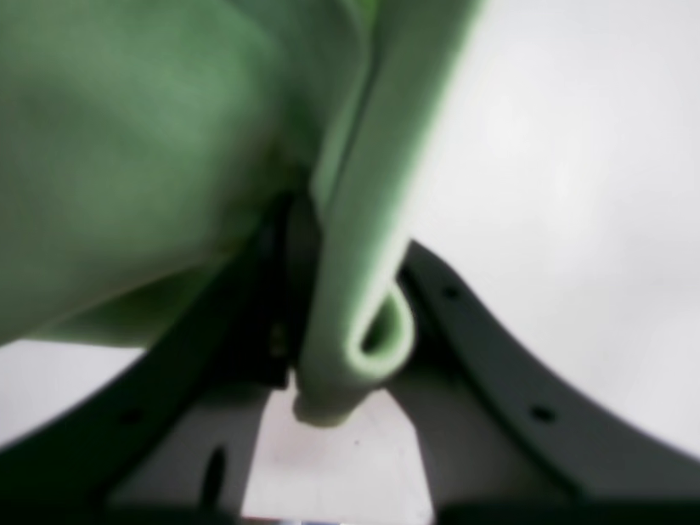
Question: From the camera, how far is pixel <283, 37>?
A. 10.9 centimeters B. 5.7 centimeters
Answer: A. 10.9 centimeters

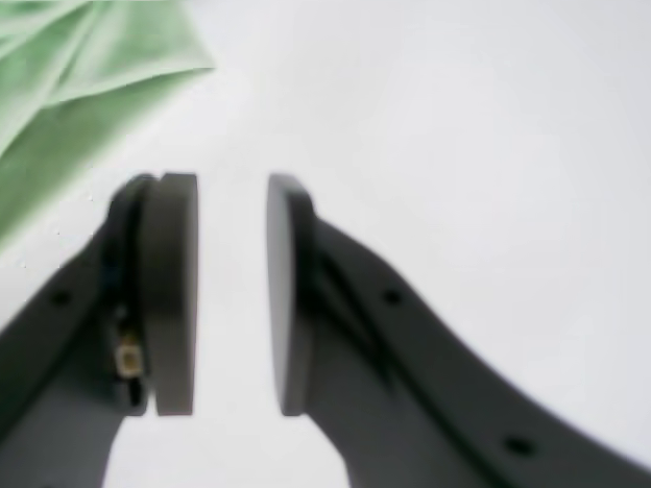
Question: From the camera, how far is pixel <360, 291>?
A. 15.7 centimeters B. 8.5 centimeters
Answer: B. 8.5 centimeters

